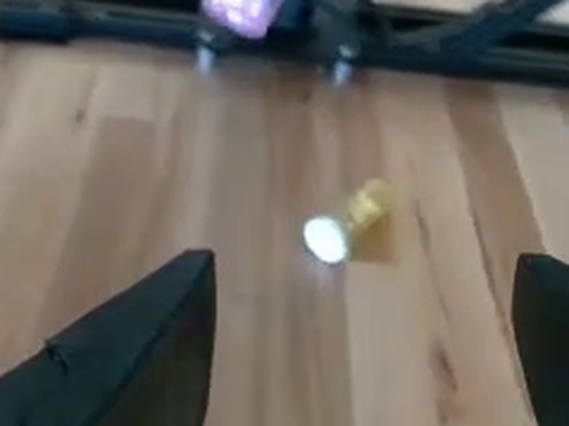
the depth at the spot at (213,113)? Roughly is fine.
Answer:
approximately 55 centimetres
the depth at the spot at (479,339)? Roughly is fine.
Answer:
approximately 44 centimetres
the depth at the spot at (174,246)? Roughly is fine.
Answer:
approximately 46 centimetres
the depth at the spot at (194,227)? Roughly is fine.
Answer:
approximately 47 centimetres
